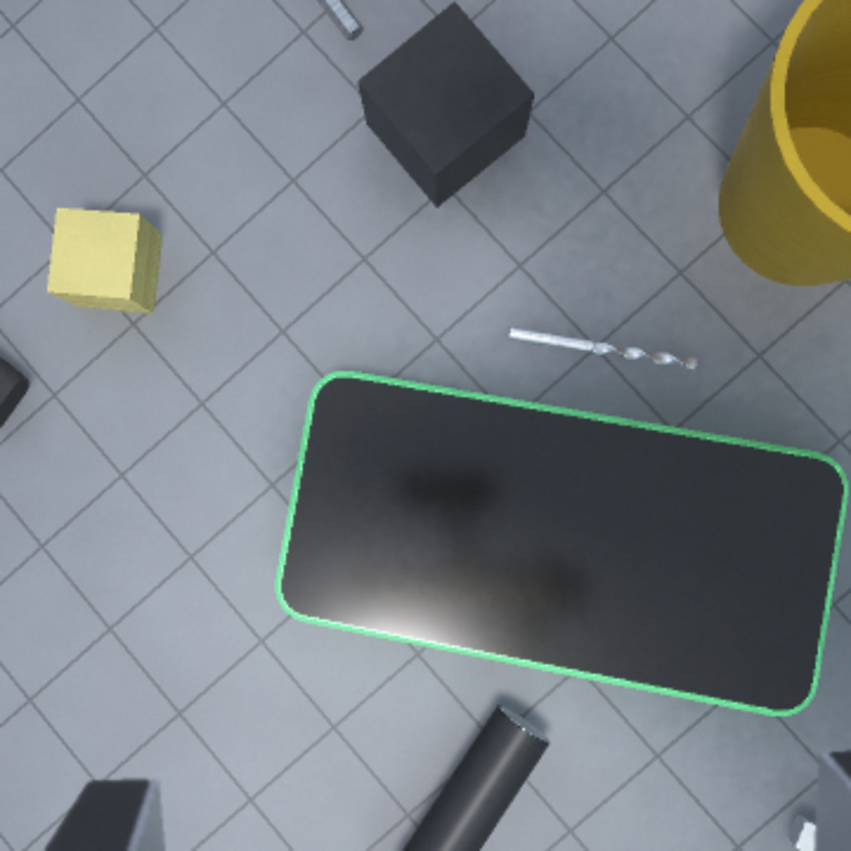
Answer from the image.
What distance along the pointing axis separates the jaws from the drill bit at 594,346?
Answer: about 20.1 cm
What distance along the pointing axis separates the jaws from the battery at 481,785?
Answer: about 15.5 cm
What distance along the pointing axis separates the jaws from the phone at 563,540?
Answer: about 18.1 cm
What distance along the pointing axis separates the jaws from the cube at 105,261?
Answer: about 19.9 cm
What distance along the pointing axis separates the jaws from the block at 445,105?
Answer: about 19.1 cm
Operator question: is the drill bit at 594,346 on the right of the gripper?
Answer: yep
